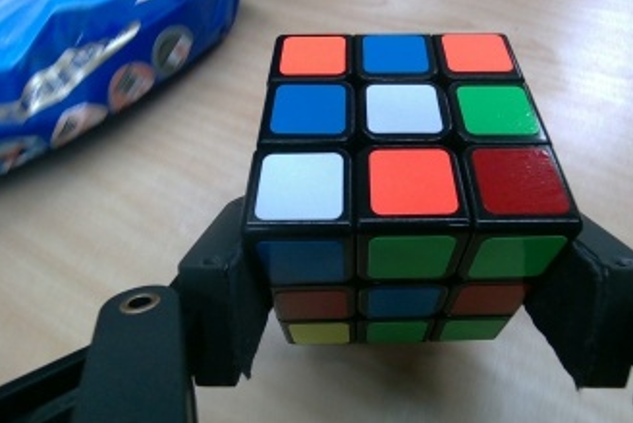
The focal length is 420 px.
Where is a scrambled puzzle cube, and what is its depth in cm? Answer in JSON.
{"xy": [413, 215], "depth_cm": 6.4}
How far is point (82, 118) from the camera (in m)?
0.152
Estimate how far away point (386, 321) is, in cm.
8.8
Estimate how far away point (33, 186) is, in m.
0.157
